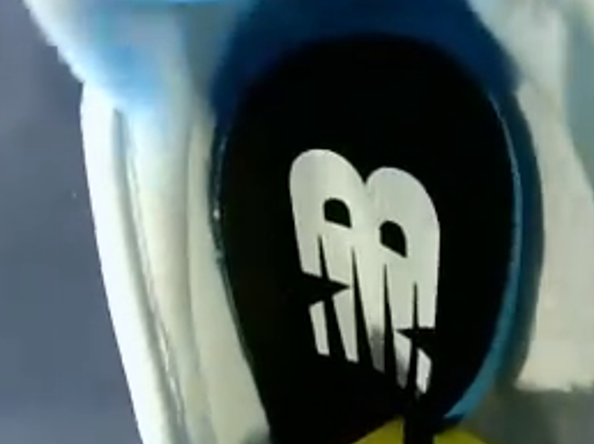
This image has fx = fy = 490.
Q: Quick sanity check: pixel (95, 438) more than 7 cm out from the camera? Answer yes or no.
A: yes
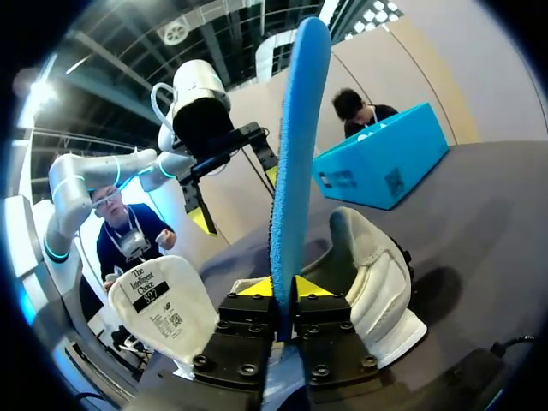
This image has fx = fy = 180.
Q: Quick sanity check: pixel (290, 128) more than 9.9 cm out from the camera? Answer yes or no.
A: no
